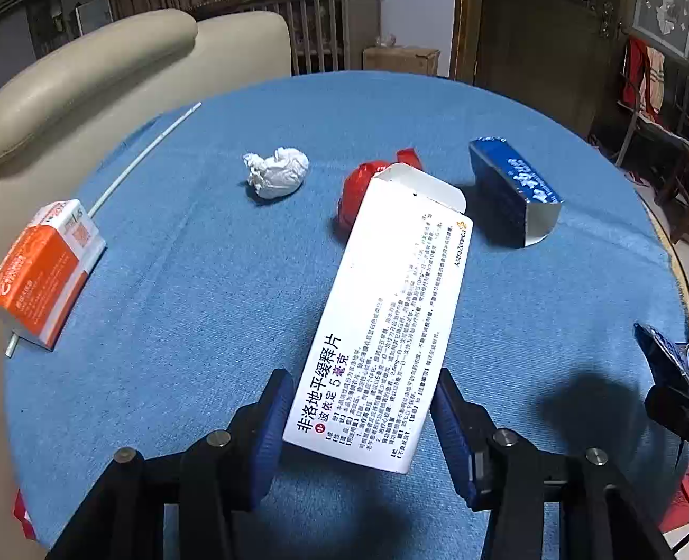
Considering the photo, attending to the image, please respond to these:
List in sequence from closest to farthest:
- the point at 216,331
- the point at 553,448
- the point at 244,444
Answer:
the point at 244,444
the point at 553,448
the point at 216,331

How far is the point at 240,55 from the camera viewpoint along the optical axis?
2.085 feet

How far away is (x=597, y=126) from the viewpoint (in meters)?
1.687

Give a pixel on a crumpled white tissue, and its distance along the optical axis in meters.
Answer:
[276,172], 0.276 meters

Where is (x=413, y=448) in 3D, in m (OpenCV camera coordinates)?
(0.023, 0.055, 0.095)

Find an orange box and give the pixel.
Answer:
[41,274]

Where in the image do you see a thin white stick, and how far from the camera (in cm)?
(143, 154), 42.0 cm

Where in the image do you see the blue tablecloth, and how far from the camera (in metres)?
(200, 301), 0.230 metres

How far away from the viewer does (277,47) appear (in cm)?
73.5

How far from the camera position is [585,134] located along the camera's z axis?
168.3 centimetres

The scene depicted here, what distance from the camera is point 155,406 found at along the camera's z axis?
17.6 centimetres

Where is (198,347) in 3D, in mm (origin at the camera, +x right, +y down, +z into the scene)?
(-101, 45, 205)

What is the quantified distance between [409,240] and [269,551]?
0.551 feet

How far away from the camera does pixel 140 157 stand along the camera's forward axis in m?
0.414

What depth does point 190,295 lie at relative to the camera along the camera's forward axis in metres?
0.234

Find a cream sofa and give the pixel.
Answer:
[67, 89]

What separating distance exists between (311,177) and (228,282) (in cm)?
14.7

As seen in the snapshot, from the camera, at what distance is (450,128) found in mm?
395

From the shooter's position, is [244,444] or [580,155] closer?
[244,444]

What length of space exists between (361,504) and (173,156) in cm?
47.1

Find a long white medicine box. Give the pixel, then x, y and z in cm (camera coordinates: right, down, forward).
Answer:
(390, 311), at (1.6, 1.1, 11.0)

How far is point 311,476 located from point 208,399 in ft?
0.261

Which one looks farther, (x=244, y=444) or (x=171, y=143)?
(x=171, y=143)
